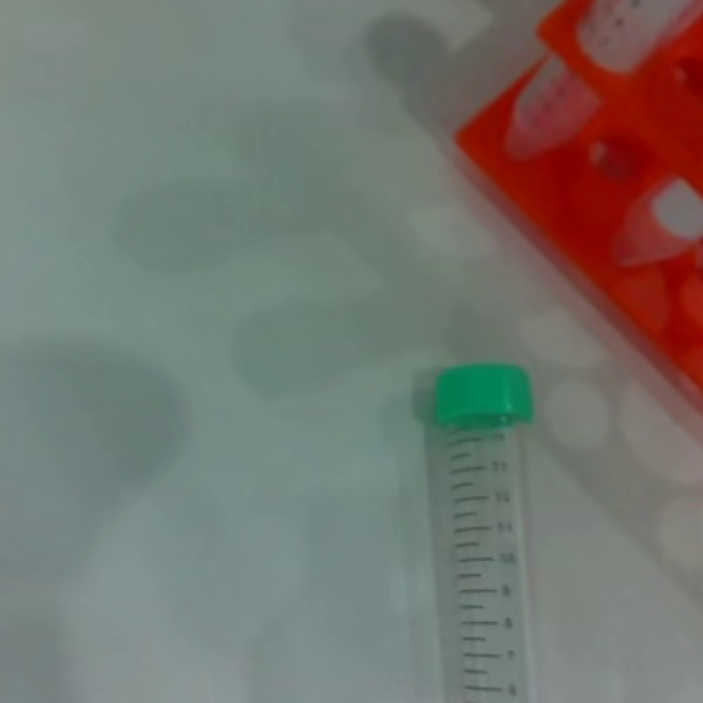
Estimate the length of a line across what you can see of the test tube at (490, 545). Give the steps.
True size ≈ 2.0 cm
Opposite edges: (434, 545), (522, 545)
Size in the image = 522 - 434 = 88 px
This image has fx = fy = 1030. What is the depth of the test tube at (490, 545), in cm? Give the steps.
Depth = focal length × true size / size in the image = 1030 × 2.0 / 88 = 23.4 cm
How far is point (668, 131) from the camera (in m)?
0.210
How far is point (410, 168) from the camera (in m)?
0.258
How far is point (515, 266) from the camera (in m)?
0.255
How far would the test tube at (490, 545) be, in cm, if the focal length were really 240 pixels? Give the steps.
Depth = focal length × true size / size in the image = 240 × 2.0 / 88 = 5.5 cm
